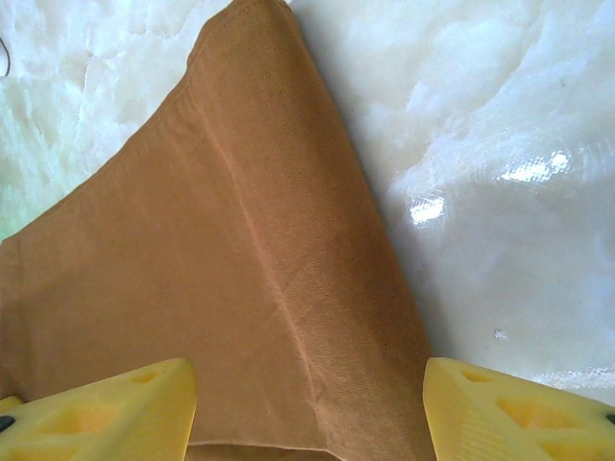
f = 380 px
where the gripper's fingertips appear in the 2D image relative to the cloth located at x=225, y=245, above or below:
below
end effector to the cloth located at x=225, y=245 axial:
12 cm
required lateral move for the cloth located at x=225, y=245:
left
